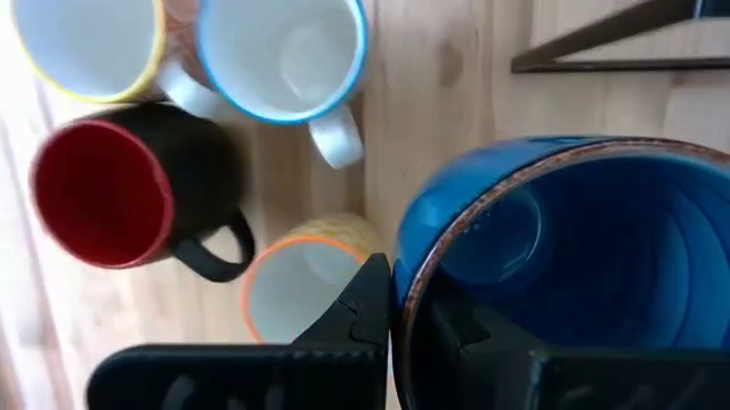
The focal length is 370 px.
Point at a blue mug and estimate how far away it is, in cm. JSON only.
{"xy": [572, 226], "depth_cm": 13.6}
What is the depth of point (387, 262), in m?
0.100
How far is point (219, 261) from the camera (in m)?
0.232
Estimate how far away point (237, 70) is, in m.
0.193
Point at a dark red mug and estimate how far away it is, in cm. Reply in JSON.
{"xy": [138, 178], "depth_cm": 25.7}
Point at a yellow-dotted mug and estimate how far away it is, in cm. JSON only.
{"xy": [302, 271], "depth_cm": 21.9}
